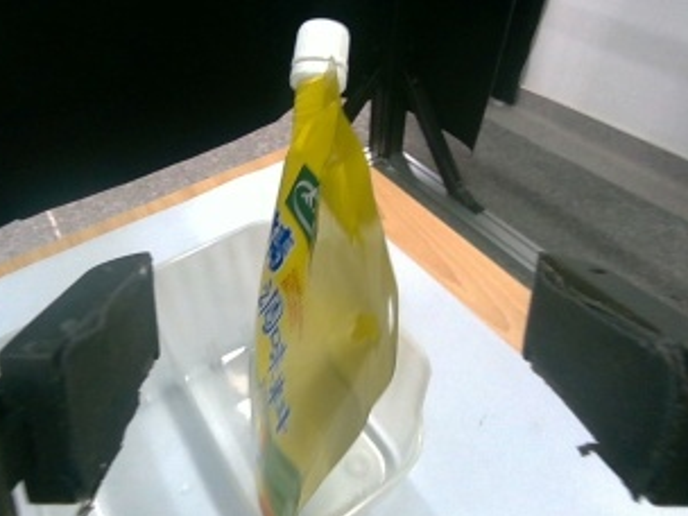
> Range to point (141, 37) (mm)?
About 1044 mm from the camera.
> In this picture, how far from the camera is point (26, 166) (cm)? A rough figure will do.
It's about 107 cm away.
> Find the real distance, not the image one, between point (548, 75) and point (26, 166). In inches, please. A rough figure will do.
~60 in
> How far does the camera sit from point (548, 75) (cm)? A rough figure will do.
I'd estimate 162 cm.
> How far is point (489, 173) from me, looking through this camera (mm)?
1515 mm from the camera.
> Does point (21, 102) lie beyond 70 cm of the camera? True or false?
true
